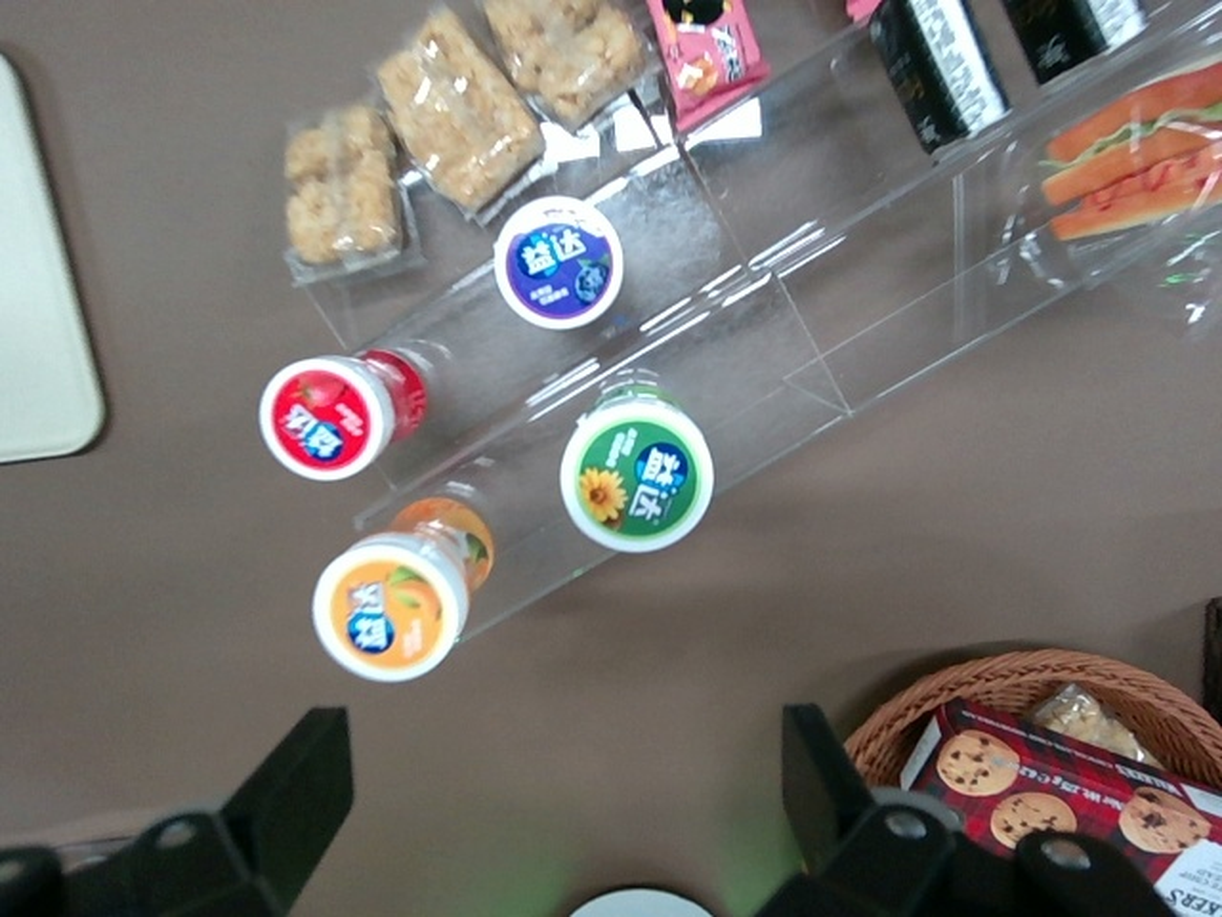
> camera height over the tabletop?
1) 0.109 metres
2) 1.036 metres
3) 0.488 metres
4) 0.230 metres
3
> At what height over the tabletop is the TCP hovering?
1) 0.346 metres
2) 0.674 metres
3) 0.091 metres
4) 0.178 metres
1
